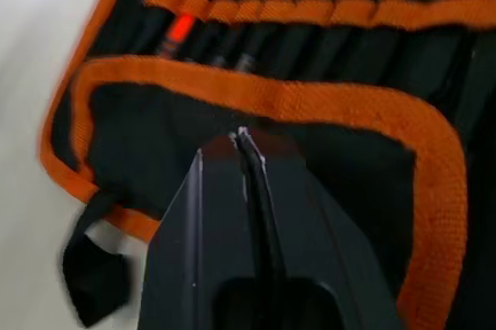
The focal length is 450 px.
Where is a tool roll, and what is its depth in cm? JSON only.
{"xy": [370, 20], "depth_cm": 13.8}
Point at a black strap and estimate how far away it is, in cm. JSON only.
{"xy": [95, 272], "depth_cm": 16.0}
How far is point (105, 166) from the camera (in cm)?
17.7
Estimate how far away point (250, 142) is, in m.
0.086
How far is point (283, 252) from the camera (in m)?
0.060
